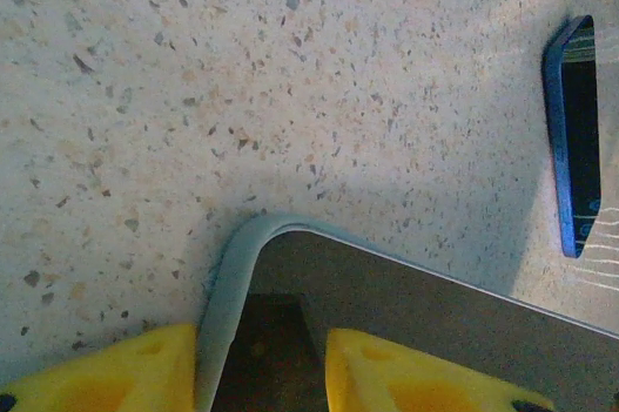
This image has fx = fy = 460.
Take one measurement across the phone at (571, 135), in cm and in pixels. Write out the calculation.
True span ≈ 15.0 cm
Endpoints: (567, 24), (577, 258)
Apparent span = √((577 - 567)² + (258 - 24)²) = 234 px
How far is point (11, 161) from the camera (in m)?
0.07
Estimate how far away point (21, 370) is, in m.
0.07
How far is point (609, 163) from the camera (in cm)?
39.2
